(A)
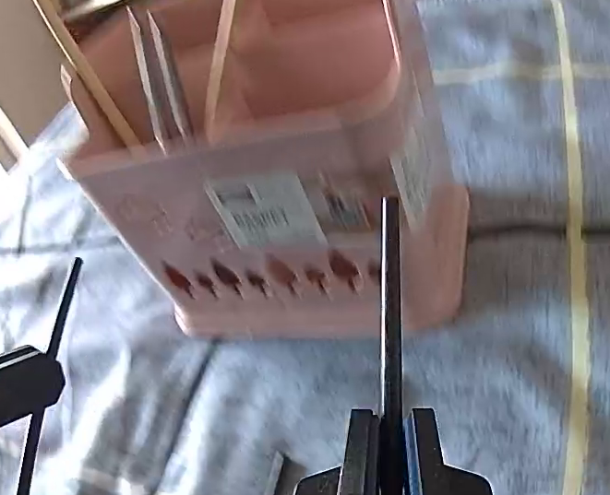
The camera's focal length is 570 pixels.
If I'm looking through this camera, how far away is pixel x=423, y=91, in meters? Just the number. 0.216
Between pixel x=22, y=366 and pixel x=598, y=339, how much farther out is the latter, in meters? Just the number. 0.027
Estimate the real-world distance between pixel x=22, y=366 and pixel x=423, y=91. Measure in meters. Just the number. 0.178
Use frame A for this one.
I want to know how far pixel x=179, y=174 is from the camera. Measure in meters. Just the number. 0.206
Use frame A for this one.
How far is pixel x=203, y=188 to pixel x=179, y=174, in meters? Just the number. 0.011
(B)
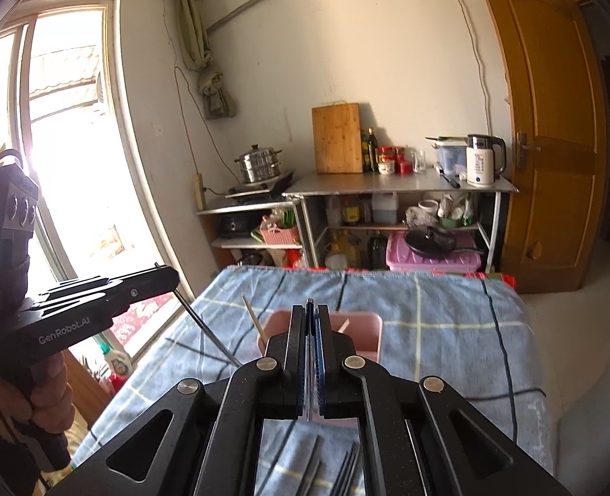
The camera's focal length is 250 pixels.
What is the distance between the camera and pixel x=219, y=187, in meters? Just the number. 1.718
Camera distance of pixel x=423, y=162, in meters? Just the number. 1.310
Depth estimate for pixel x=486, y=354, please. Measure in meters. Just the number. 0.315
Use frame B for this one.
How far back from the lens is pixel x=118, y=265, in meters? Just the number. 2.912
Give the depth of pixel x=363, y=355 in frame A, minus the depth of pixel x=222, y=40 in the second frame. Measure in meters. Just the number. -1.100
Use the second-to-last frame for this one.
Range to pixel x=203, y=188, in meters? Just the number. 0.211
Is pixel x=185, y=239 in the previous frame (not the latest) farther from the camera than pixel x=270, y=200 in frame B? no
